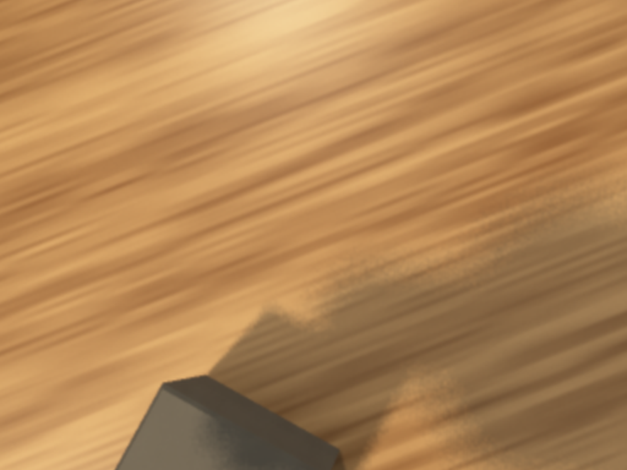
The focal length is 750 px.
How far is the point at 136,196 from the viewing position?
248mm

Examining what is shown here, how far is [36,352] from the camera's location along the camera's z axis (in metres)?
0.24

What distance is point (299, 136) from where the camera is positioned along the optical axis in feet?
0.80

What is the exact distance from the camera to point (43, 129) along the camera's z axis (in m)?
0.25

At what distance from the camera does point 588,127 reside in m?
0.24

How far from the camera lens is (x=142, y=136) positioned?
250 millimetres

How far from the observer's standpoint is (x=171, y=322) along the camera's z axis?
241mm

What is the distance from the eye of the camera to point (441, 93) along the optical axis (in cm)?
24.2
